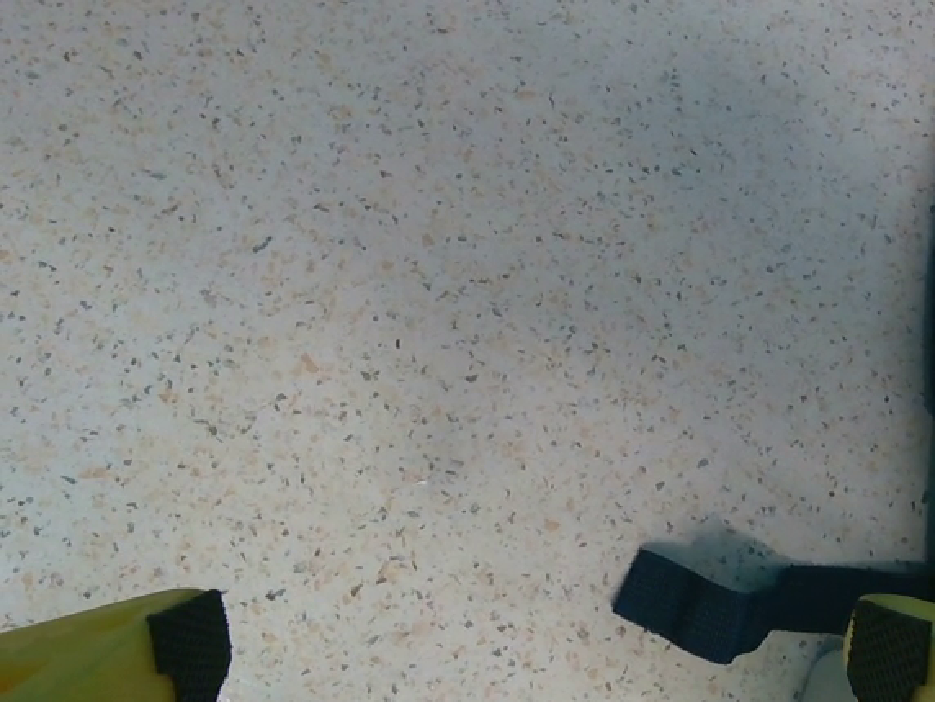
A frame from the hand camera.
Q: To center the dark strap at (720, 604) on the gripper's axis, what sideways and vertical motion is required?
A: right by 2.7 in, down by 3.7 in
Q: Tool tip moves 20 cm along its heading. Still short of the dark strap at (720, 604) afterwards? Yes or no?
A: no
